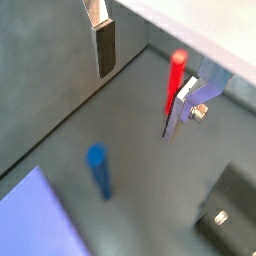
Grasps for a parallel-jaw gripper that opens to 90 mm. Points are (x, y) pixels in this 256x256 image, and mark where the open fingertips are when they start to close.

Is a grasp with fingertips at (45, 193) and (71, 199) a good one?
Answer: No

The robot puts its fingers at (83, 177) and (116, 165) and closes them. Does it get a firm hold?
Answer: Yes

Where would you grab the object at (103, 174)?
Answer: [[83, 179], [115, 162]]

